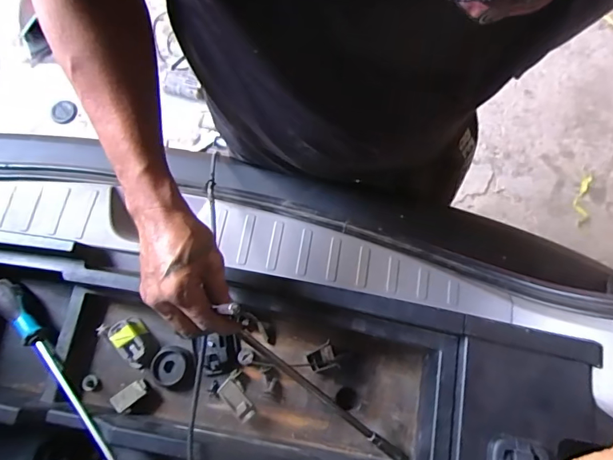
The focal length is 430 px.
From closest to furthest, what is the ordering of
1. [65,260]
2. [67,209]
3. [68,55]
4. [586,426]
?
1. [68,55]
2. [586,426]
3. [65,260]
4. [67,209]

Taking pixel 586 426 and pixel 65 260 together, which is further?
pixel 65 260

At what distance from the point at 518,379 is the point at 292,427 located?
27.3cm

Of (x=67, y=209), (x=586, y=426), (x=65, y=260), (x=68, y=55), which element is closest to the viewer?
(x=68, y=55)

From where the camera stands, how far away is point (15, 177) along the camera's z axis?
0.64 metres

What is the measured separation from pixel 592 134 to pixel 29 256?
1580mm

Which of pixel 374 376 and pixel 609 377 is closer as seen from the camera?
pixel 609 377

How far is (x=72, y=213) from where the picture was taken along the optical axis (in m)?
0.61

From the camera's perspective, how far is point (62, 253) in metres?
0.53

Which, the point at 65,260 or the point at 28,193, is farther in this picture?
the point at 28,193

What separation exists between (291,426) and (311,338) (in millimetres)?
112

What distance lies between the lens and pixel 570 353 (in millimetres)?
470

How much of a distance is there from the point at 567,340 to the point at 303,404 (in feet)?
1.03

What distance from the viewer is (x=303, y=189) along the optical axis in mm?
676

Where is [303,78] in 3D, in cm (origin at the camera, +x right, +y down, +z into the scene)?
(-0.2, -10.2, 29.2)

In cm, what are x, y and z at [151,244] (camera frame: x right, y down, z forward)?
(-14.5, 1.3, 40.3)

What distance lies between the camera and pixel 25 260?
0.54 meters

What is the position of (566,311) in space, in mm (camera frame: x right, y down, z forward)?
(308, 97, 512)

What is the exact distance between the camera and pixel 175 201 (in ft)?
1.35

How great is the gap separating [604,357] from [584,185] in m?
1.07

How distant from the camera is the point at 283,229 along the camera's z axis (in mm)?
591

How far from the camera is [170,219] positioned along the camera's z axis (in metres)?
0.40

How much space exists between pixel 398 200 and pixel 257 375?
32.8 cm
